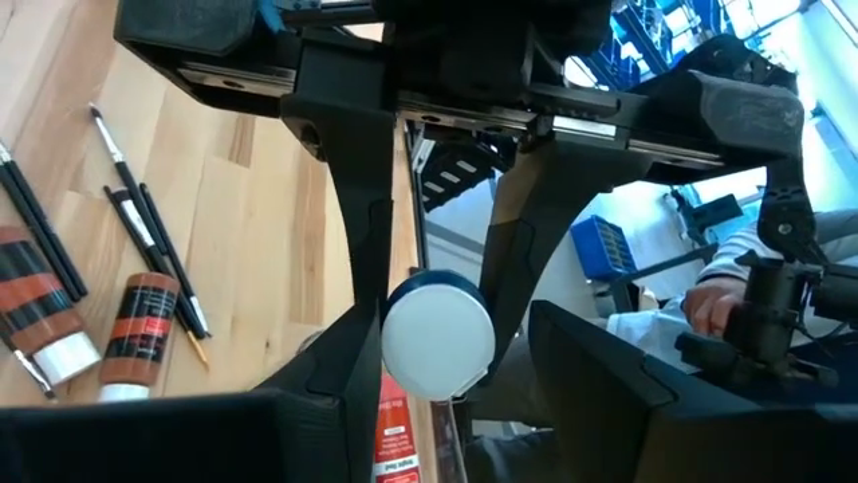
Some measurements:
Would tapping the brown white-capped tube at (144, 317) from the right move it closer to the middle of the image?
no
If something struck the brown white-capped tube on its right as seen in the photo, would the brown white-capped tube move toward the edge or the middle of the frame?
the edge
